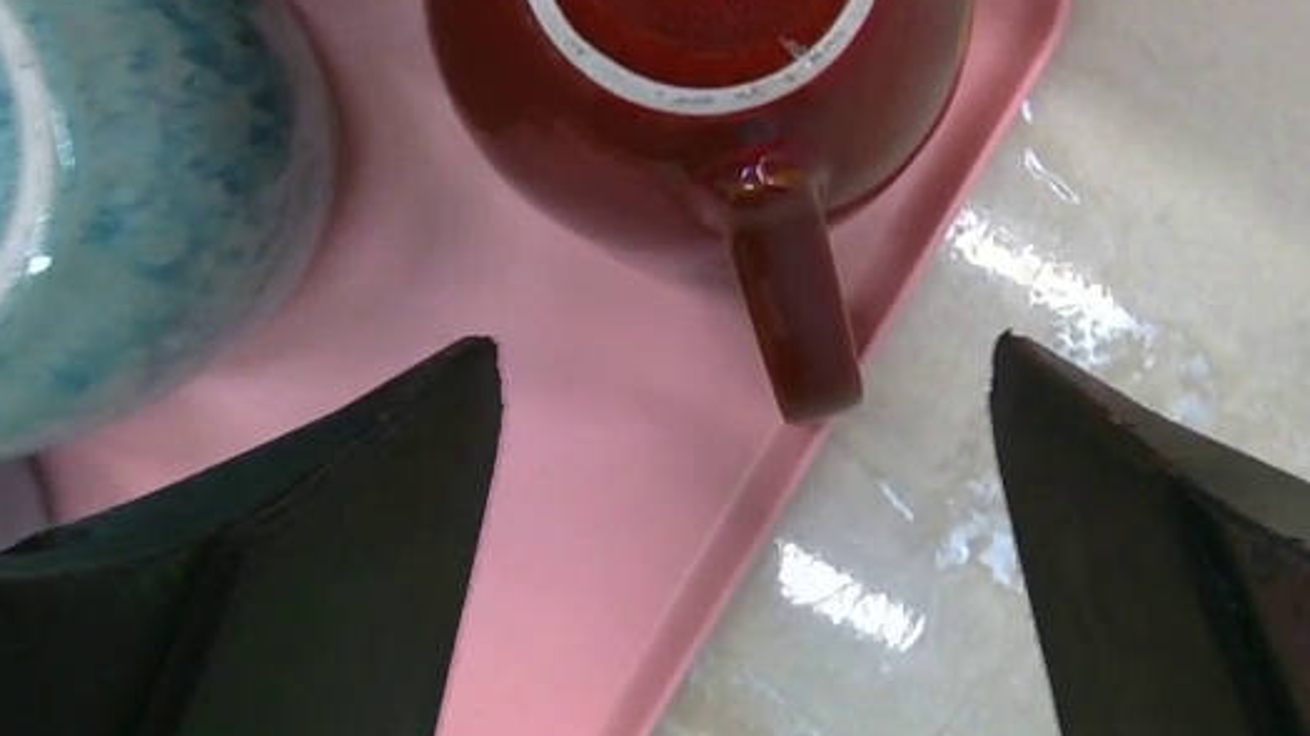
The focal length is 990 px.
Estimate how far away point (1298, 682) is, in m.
0.065
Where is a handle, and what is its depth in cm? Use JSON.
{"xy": [774, 225], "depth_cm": 15.8}
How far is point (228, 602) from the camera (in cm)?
7.2
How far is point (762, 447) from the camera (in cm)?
22.8
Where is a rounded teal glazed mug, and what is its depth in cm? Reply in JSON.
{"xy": [138, 130], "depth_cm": 14.0}
